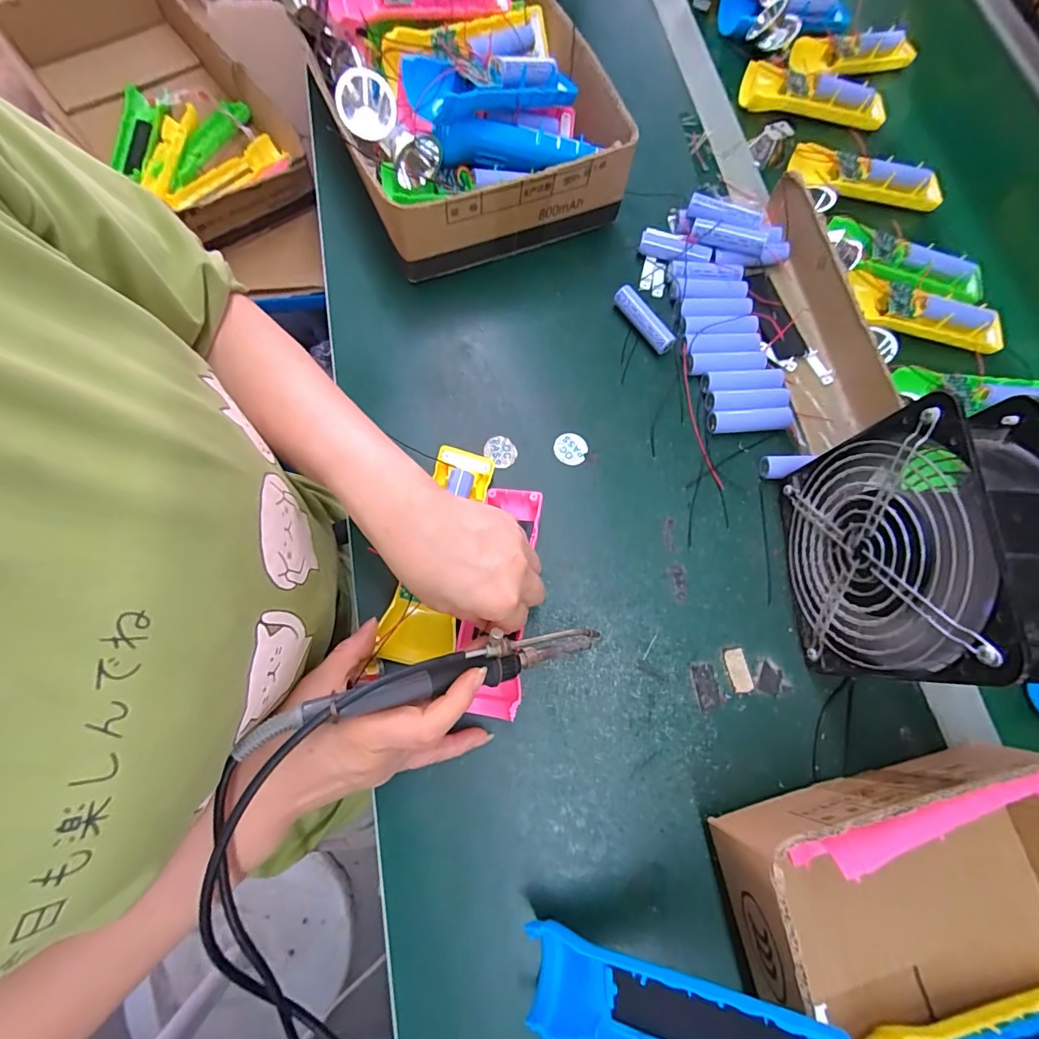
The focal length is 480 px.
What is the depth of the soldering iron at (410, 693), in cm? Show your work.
Edge pixels: (230, 754), (597, 631)
Real size across the line of sight ≈ 20.9 cm
Size in pixels = sqrt((597 - 230)^2 + (754 - 631)^2) = 387 px
Distance from the camera = focal length * real size / size in pixels = 480 * 20.9 / 387 = 25.9 cm
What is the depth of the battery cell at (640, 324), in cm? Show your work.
Edge pixels: (617, 290), (670, 349)
Real size across the line of sight ≈ 6.8 cm
Size in pixels = sqrt((670 - 617)^2 + (349 - 290)^2) = 79 px
Distance from the camera = focal length * real size / size in pixels = 480 * 6.8 / 79 = 41.3 cm
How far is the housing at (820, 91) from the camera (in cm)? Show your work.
Edge pixels: (740, 84), (885, 108)
Real size across the line of sight ≈ 15.6 cm
Size in pixels = sqrt((885 - 740)^2 + (108 - 84)^2) = 147 px
Distance from the camera = focal length * real size / size in pixels = 480 * 15.6 / 147 = 50.9 cm
